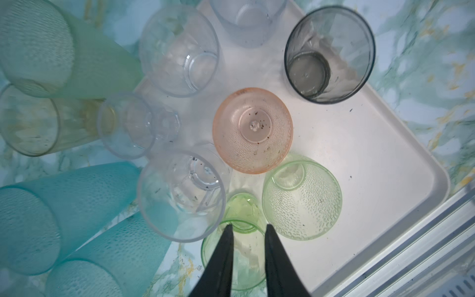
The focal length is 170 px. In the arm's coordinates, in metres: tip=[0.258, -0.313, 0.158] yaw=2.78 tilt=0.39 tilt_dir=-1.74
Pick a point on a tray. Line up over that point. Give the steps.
Tray: pixel (352, 135)
Spot straight below the gripper: (253, 167)
Offset right in the image: about 0.128 m
Offset up in the image: about 0.042 m
Image right, in the arm's axes = (cos(yaw), sin(yaw)) = (cos(2.78), sin(2.78)) = (-0.935, 0.354)
Image up, in the arm's axes = (-sin(yaw), cos(yaw)) = (-0.354, -0.935)
Move = offset right * image right + offset up * image up = 0.128 * (-0.935, 0.354) + 0.042 * (-0.354, -0.935) = (-0.135, 0.006) m
New position = tip + move = (0.258, -0.313) + (-0.135, 0.006) = (0.123, -0.307) m
Length of the move = sqrt((-0.135)^2 + 0.006^2) = 0.135 m
Already lined up (within 0.02 m)? 0.135 >= 0.02, so no
